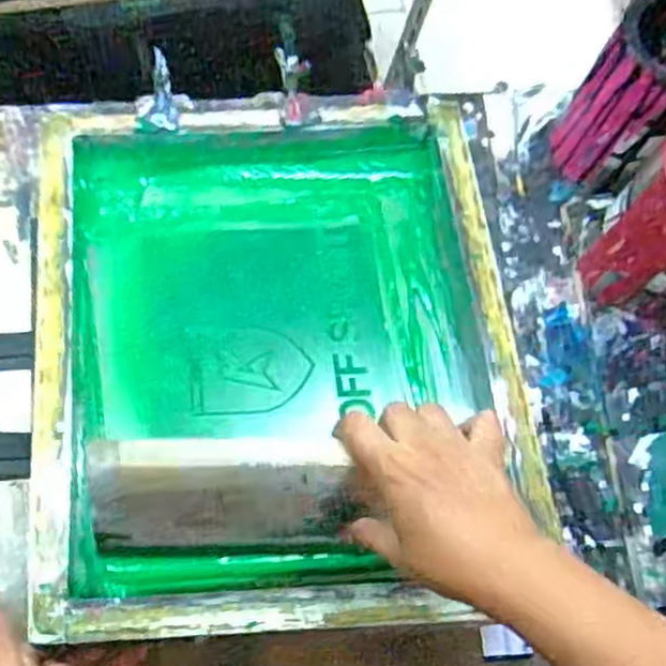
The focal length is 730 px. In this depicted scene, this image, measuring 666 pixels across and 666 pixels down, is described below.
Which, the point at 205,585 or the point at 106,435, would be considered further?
the point at 106,435

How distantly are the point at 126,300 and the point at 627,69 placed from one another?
1.602 ft

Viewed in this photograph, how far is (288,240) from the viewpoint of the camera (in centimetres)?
72.5

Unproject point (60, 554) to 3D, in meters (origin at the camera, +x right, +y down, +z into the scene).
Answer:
(-0.201, 0.161, 0.498)

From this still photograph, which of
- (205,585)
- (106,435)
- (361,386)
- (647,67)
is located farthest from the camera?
(647,67)

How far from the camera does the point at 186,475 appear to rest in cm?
44.5

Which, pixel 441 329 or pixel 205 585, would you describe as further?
pixel 441 329

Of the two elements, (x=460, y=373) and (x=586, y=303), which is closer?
(x=460, y=373)

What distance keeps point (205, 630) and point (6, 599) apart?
222 mm

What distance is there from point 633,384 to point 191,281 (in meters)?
0.42

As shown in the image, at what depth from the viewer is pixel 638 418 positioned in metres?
0.72

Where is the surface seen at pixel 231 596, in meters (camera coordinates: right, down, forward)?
(-0.074, 0.192, 0.505)

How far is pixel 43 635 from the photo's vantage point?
46.2cm

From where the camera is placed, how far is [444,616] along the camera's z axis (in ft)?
1.72

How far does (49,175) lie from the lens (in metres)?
0.69

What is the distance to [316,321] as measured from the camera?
690 mm

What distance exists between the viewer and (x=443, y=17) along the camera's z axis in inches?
100.79

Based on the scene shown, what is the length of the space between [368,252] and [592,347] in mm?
233

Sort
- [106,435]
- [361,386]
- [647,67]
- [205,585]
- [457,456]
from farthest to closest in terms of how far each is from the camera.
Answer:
[647,67], [361,386], [106,435], [205,585], [457,456]

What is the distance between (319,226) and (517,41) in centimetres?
196.0

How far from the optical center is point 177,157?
73.9cm

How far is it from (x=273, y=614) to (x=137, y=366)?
0.26 m

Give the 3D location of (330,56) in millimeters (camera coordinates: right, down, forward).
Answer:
(-11, -253, 779)
